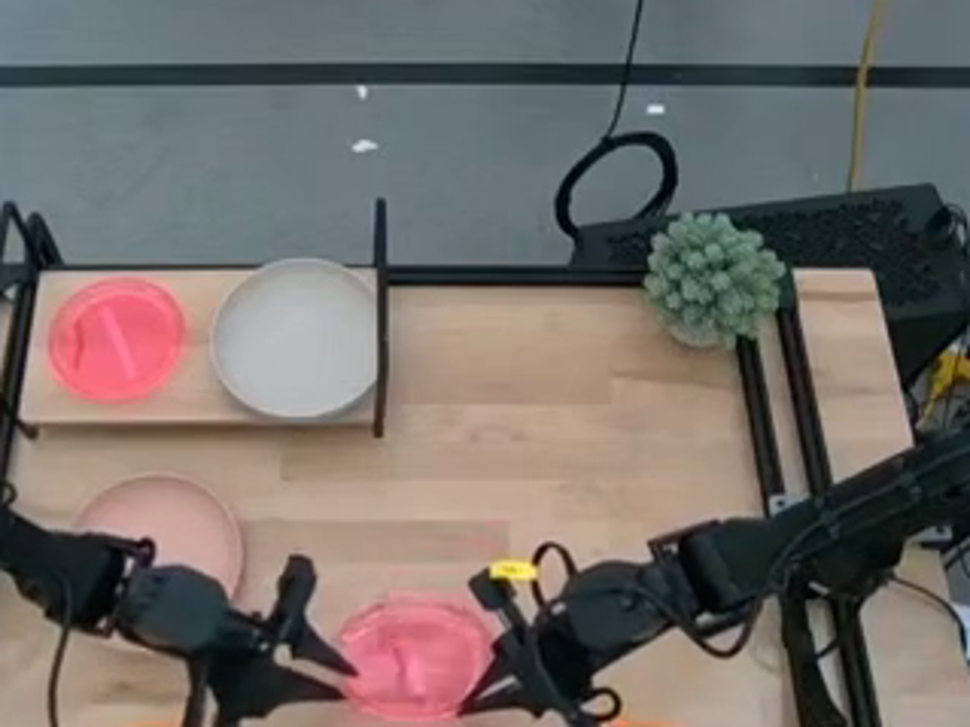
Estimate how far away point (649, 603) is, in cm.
69.1
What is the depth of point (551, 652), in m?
0.743
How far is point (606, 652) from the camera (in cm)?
76.9
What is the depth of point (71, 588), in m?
0.776
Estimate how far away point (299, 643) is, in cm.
82.0
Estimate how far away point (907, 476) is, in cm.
67.8
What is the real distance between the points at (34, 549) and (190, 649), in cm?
15.3
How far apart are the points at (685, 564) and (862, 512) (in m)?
0.133
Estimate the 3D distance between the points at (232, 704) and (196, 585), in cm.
10.2
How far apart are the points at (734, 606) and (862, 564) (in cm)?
21.1
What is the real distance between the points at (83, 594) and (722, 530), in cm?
50.6
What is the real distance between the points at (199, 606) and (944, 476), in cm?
54.1
